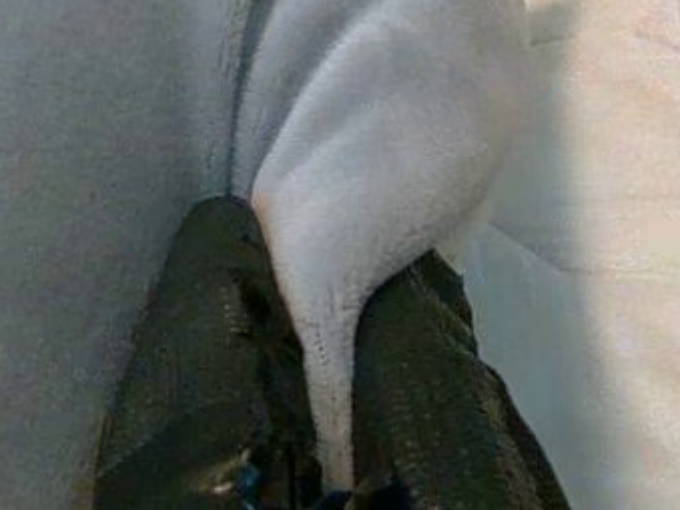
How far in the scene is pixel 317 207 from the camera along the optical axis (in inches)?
3.21

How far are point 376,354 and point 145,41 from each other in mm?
51

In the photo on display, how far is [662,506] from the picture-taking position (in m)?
0.234

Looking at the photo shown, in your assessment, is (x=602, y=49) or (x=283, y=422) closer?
(x=283, y=422)

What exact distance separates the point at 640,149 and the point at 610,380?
0.317 ft

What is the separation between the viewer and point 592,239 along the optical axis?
0.963 feet

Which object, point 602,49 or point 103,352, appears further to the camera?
point 602,49

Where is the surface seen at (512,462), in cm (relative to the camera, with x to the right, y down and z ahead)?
(1.3, 1.5, 6.6)

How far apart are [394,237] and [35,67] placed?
0.045 metres

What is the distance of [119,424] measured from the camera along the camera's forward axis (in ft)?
0.218

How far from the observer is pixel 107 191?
3.50 inches

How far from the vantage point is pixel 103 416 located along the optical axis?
7.8 cm

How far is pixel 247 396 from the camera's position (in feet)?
0.208

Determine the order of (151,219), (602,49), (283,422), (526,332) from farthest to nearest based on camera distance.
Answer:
(602,49)
(526,332)
(151,219)
(283,422)

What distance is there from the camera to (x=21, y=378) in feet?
0.252

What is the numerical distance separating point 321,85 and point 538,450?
4.7 cm

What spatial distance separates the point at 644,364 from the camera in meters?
0.259

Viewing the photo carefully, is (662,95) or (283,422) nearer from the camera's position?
(283,422)

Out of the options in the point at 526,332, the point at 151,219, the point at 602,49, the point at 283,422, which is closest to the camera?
the point at 283,422

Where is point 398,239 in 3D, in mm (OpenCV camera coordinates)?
(5, -1, 80)

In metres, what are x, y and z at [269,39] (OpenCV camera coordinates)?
(-0.009, -0.027, 0.100)

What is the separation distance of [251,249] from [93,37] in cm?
3.6
